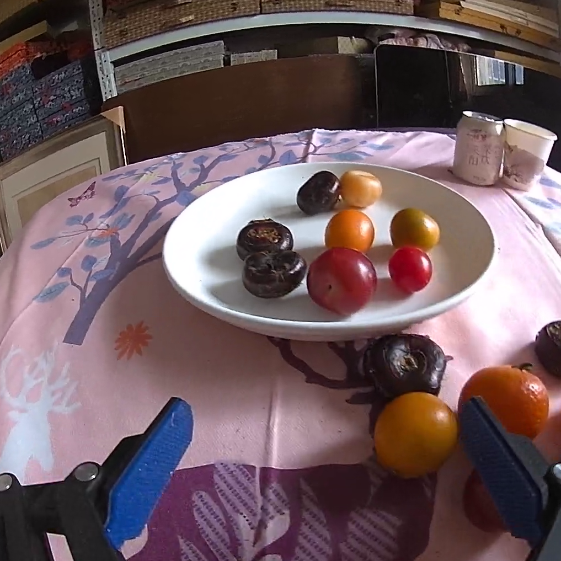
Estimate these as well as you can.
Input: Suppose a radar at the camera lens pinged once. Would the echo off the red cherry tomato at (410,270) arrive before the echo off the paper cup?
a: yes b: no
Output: a: yes
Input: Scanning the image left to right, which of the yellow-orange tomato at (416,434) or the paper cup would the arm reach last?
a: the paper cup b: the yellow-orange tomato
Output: a: the paper cup
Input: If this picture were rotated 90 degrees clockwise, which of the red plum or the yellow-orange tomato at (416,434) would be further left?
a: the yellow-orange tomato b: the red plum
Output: a: the yellow-orange tomato
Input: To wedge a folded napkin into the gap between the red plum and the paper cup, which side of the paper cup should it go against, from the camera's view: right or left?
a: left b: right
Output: a: left
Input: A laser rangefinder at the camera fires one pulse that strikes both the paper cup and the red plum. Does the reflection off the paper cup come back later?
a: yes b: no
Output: a: yes
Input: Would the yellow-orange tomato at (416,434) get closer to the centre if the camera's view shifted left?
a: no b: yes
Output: a: no
